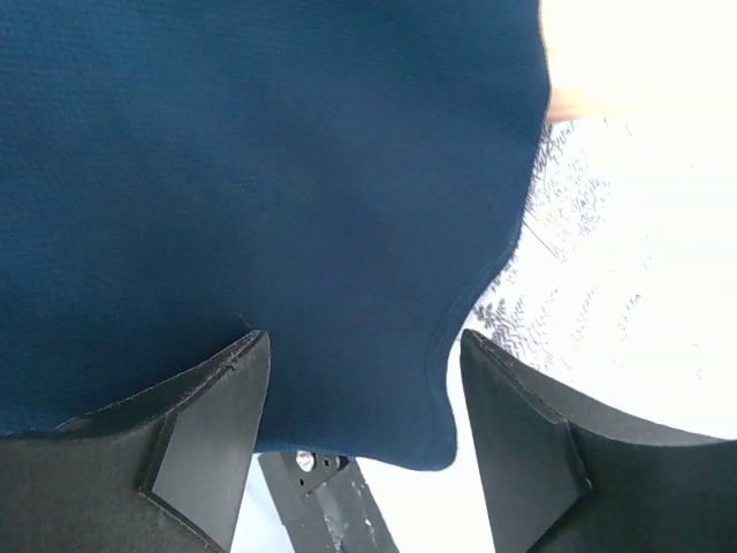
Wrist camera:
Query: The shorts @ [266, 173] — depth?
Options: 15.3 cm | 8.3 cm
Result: 15.3 cm
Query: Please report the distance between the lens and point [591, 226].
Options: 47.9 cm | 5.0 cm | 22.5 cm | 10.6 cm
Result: 22.5 cm
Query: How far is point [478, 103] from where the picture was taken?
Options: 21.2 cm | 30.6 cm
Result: 21.2 cm
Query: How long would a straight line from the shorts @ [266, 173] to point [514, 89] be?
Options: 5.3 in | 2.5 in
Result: 5.3 in
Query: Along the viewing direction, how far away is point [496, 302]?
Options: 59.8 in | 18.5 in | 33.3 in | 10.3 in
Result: 10.3 in
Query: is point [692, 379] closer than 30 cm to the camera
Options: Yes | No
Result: Yes
